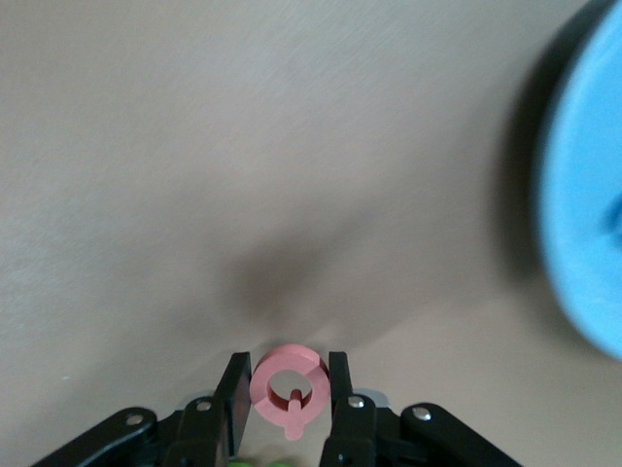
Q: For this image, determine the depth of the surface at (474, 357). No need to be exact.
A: 19 cm.
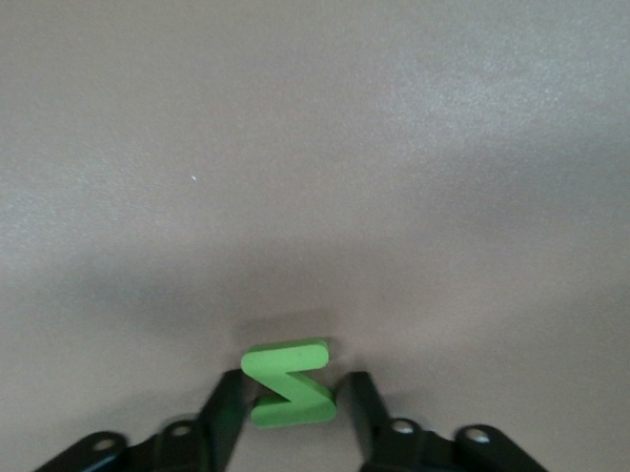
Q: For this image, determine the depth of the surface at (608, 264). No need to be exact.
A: 14 cm.
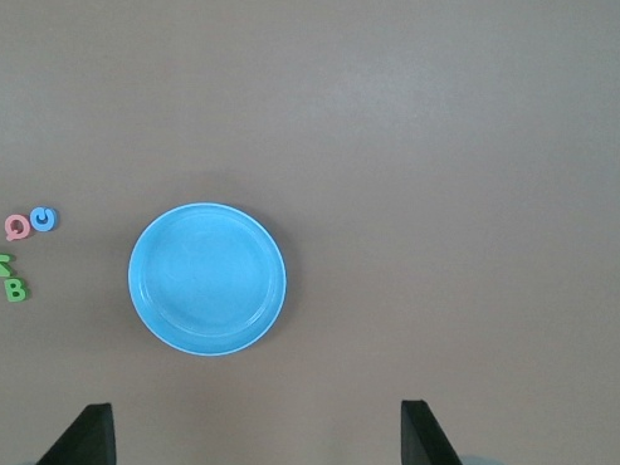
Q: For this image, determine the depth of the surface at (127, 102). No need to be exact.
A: 59 cm.
